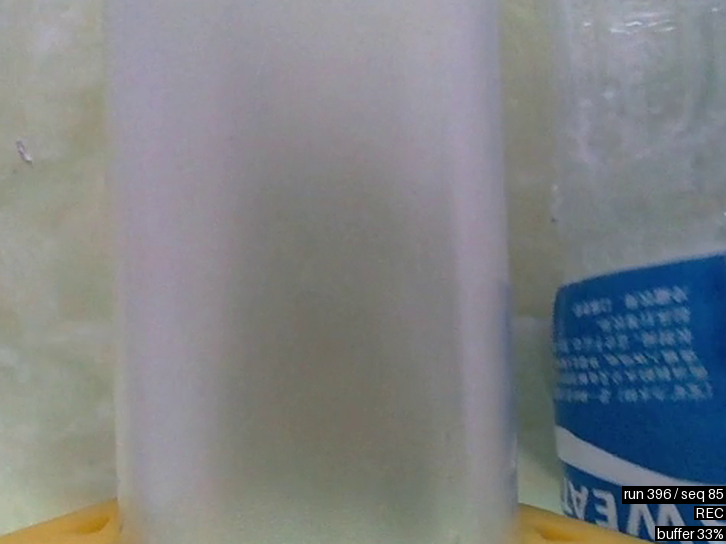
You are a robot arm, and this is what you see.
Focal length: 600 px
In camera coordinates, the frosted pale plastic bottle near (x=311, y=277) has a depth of 7.7 centimetres.
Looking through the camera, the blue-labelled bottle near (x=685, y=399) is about 8.6 centimetres away.
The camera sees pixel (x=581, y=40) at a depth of 14.3 centimetres.
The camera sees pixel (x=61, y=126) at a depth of 13.0 centimetres.
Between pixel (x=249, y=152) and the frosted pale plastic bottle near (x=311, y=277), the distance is 1.8 centimetres.
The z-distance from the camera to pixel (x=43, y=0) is 13.4 centimetres.
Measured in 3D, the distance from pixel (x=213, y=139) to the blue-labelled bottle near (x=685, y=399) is 7.4 centimetres.
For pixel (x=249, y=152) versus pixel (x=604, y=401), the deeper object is pixel (x=604, y=401).
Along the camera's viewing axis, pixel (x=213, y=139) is 7.8 centimetres out.
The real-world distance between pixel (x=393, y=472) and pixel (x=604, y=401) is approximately 4.4 centimetres.
